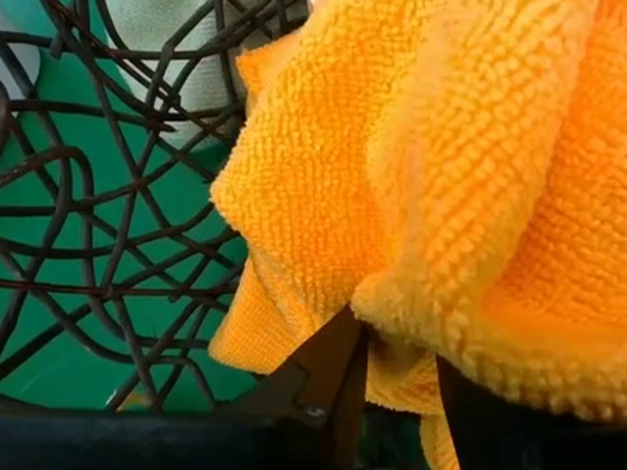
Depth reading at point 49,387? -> 20.6 cm
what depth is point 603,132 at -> 6.8 cm
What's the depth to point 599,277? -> 7.0 cm
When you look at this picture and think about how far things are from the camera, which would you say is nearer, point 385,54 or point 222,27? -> point 385,54
